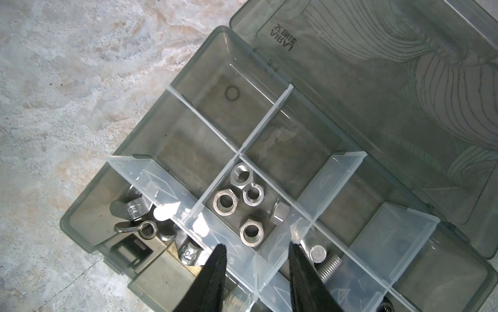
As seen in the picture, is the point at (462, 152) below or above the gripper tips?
Above

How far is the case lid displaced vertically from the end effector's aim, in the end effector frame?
83 millimeters up

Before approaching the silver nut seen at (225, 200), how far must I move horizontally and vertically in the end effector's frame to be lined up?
28 millimeters left, then 36 millimeters down

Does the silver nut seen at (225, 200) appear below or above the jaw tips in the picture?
Above

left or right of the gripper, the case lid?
Right

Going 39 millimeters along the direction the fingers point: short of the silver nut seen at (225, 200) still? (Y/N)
Y

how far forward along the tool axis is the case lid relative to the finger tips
Approximately 149 millimeters

